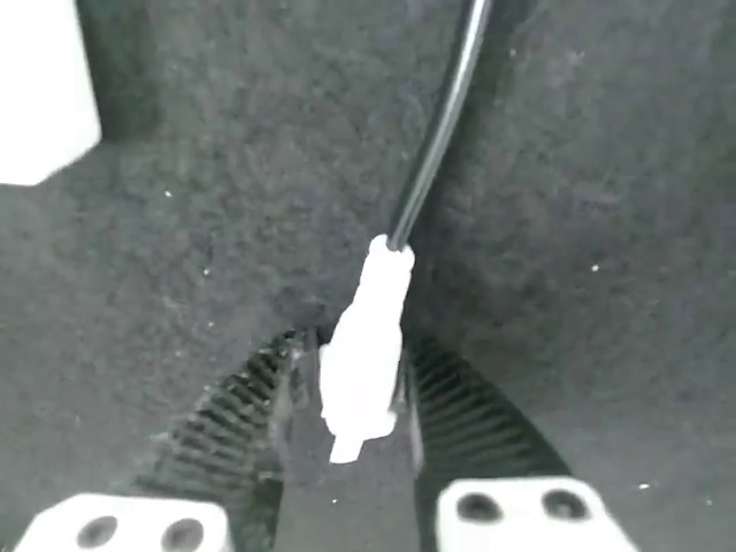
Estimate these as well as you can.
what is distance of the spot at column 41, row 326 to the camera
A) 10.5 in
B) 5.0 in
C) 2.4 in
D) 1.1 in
B) 5.0 in

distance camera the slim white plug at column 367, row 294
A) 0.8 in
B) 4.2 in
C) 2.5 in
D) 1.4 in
B) 4.2 in

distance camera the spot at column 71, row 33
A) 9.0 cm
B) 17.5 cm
A) 9.0 cm

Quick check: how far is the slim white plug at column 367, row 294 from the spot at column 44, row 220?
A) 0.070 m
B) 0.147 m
A) 0.070 m

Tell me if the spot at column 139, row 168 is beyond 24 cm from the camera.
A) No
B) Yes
A) No

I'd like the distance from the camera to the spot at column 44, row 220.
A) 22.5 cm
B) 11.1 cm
B) 11.1 cm

